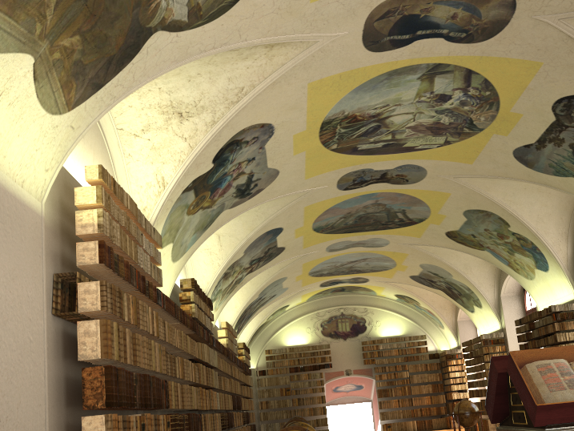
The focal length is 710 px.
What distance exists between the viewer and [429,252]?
27.0 m

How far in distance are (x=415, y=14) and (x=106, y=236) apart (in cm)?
603

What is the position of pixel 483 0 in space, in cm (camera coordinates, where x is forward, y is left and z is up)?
(1110, -303, 331)

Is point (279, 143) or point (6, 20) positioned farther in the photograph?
point (279, 143)

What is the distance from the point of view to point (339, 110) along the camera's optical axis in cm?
1436

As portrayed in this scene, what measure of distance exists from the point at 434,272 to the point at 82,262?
74.7 ft

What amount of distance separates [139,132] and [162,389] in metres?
4.30

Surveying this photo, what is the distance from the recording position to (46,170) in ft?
26.8

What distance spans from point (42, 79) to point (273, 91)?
554cm

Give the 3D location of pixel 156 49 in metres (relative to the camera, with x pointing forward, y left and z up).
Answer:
(9.02, 1.63, 2.07)

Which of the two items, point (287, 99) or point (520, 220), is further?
point (520, 220)

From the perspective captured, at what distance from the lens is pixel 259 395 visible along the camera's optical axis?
3594 centimetres

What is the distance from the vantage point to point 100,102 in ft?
28.7

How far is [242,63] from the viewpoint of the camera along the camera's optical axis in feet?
37.4

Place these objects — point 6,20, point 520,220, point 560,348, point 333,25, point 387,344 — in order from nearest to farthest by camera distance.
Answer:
point 6,20, point 560,348, point 333,25, point 520,220, point 387,344

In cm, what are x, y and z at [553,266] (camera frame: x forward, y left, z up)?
(2095, -794, -151)

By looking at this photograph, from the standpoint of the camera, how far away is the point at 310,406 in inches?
1438

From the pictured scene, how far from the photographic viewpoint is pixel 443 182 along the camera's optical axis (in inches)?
766

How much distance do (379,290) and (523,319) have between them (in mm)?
14226

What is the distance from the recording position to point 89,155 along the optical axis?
1087 centimetres

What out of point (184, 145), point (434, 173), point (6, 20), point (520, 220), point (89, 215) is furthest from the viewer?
point (520, 220)

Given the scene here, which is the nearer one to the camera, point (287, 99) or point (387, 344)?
point (287, 99)

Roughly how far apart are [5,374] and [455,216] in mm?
17435
